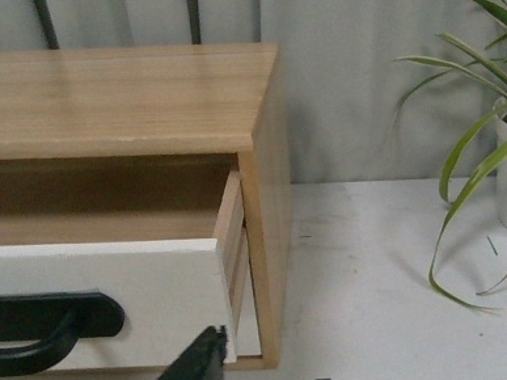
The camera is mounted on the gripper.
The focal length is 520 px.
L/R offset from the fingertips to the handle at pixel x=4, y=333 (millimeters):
left 171
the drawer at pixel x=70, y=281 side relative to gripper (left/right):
left
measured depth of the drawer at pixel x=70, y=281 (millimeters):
259
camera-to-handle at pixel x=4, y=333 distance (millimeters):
268
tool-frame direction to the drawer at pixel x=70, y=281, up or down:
down
